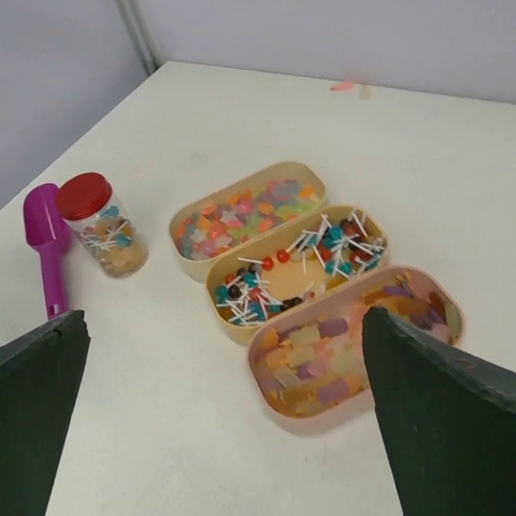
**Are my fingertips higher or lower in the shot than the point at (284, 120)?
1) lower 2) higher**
1

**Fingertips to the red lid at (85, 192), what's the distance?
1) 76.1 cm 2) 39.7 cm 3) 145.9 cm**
2

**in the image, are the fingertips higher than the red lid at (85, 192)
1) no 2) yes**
1

